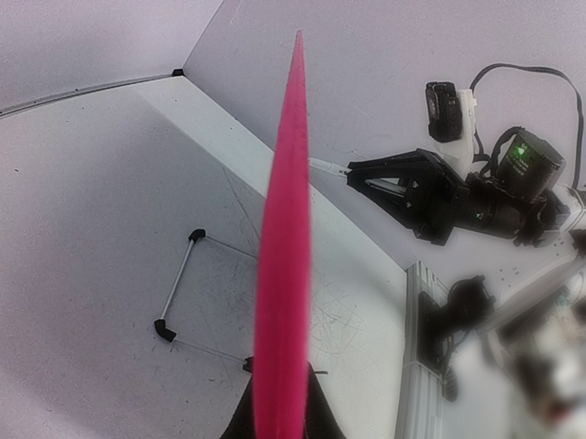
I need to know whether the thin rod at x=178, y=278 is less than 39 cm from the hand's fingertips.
yes
